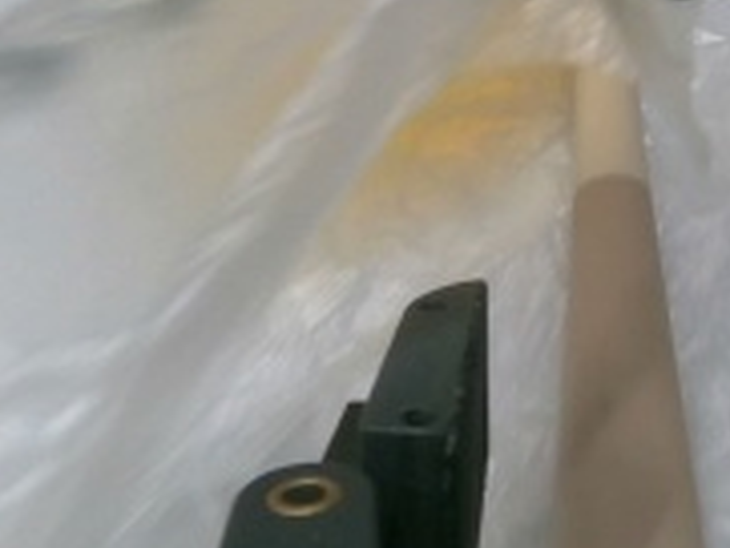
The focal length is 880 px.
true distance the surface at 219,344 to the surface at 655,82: 10.8 centimetres
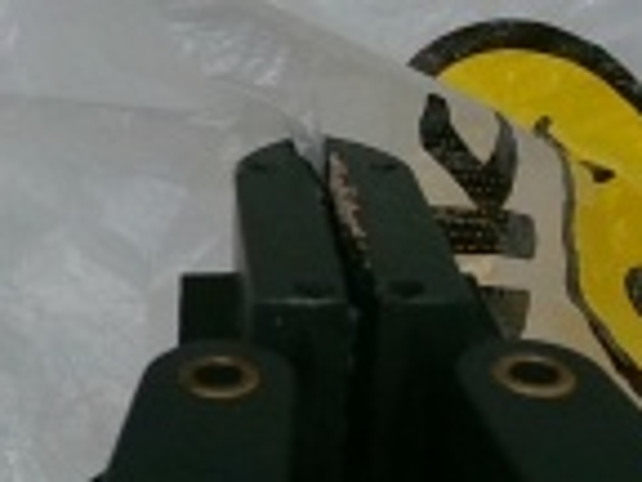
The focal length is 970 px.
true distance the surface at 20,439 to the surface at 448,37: 13.0 centimetres
